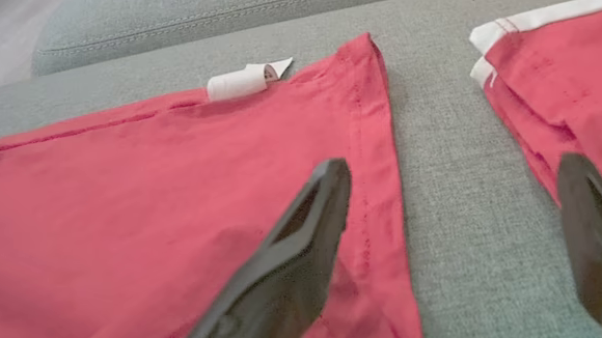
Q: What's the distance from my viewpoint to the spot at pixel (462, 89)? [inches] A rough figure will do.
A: 8
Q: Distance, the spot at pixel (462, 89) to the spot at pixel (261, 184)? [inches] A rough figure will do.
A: 4
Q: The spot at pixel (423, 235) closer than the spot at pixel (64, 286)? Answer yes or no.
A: yes
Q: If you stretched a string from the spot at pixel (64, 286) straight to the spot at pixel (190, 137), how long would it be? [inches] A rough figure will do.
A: 3
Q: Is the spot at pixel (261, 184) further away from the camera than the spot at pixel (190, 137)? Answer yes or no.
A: no
